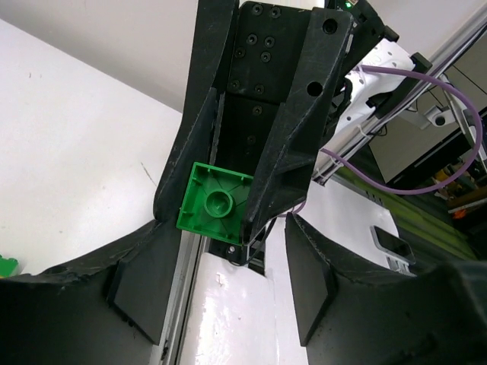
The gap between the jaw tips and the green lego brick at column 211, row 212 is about 1.6 centimetres.
